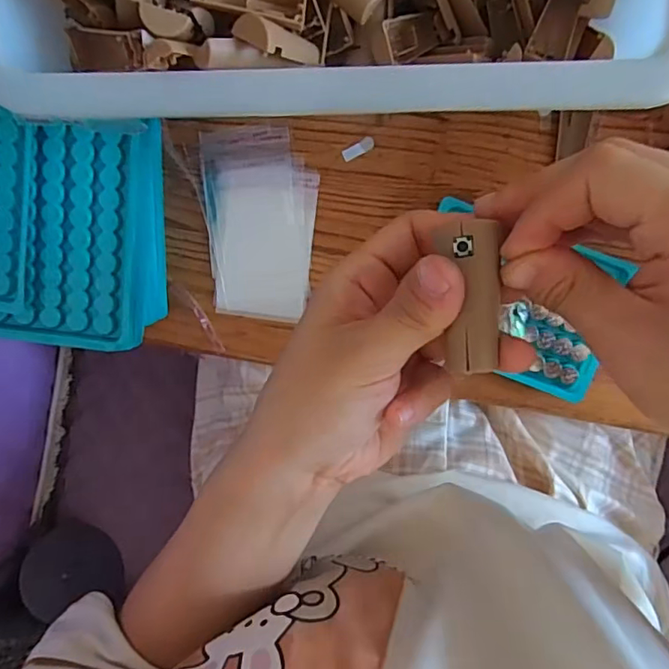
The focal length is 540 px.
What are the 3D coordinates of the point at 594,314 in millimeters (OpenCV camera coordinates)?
(79, -6, 162)

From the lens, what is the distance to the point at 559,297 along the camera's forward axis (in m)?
0.168

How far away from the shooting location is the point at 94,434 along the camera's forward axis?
49.0 centimetres

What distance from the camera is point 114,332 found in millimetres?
303

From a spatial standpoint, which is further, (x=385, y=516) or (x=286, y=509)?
(x=385, y=516)

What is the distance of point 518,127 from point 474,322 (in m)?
0.221

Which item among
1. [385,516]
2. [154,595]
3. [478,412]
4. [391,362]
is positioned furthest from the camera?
[478,412]

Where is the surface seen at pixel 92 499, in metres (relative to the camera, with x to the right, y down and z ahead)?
(-0.224, 0.153, 0.495)

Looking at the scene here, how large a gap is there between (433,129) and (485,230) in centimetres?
19.8

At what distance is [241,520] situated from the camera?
220mm

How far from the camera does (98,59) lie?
10.51 inches

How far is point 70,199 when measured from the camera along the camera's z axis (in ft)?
0.951

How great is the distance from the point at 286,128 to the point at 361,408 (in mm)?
236

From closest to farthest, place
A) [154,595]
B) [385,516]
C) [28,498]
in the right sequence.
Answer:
1. [154,595]
2. [385,516]
3. [28,498]

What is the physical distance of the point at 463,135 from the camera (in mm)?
343

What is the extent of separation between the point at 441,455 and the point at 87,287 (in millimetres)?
243

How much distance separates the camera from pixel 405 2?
0.278 metres

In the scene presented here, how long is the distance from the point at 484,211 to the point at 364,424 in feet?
0.274

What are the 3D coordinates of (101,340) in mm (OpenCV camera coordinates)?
(-132, 4, 302)

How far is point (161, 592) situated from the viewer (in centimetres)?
26.4

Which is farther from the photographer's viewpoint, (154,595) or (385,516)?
(385,516)

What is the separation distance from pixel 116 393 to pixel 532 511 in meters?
0.353

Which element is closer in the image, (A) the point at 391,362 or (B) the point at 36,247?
(A) the point at 391,362
